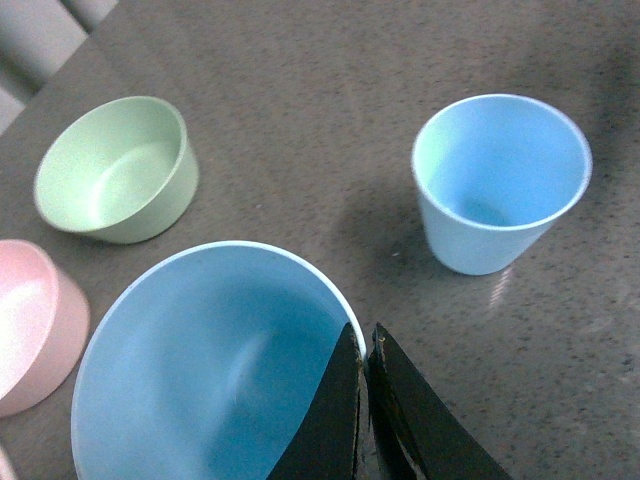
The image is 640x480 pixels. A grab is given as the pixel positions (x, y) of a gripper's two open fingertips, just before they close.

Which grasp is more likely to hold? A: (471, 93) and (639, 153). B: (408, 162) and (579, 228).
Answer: B

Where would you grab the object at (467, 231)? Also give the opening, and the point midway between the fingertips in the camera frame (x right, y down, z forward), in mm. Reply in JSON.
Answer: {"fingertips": [[401, 174], [584, 214]], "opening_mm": 90, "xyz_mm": [86, -27, 204]}

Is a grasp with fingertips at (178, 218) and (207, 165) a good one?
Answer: No

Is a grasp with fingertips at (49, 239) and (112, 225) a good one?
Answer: No

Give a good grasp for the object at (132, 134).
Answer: [[158, 160], [199, 123]]

